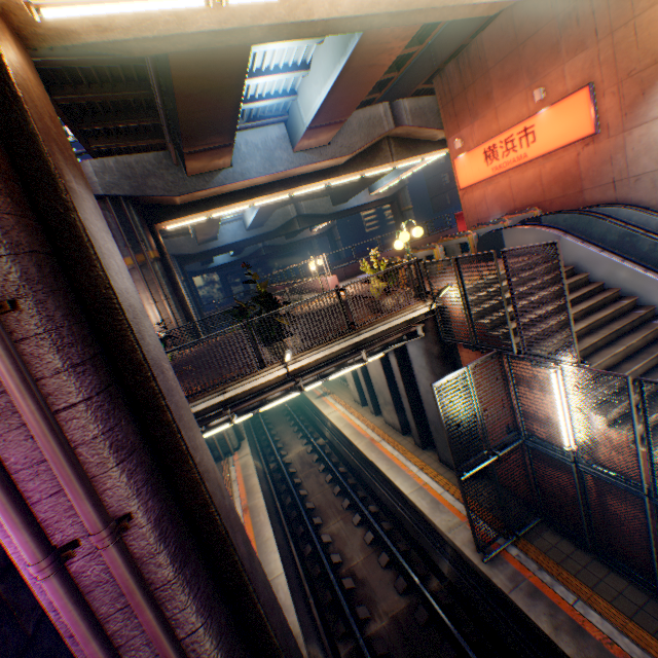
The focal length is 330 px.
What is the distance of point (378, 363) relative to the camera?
1389cm

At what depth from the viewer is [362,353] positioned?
8836 mm

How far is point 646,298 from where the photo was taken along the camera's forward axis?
27.7 ft

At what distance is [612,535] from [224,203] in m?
19.2

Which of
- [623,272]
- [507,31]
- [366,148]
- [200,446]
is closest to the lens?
[200,446]

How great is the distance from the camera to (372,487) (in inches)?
537

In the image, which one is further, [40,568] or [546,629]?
[546,629]

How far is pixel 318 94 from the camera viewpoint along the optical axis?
12.8 meters

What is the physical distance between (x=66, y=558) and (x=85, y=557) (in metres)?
0.33

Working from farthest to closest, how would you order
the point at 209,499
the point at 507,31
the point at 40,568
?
the point at 507,31 → the point at 209,499 → the point at 40,568

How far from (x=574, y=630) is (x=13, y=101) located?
1216cm

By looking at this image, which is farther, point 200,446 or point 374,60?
point 374,60

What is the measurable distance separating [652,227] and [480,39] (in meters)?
10.5

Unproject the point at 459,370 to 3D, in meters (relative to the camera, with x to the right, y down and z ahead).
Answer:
(3.02, 0.97, 7.63)

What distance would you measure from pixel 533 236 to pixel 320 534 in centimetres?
1276

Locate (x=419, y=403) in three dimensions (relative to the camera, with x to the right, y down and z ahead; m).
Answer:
(3.50, 2.86, 12.64)

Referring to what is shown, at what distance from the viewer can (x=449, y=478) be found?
11.2 metres

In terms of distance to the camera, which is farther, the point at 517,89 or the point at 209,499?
the point at 517,89

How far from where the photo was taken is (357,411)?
699 inches

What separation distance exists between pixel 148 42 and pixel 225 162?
983 cm

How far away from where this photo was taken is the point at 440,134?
67.1 ft

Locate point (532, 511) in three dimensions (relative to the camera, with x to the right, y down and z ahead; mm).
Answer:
(5516, 4958, 8938)

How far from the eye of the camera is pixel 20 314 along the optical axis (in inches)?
127
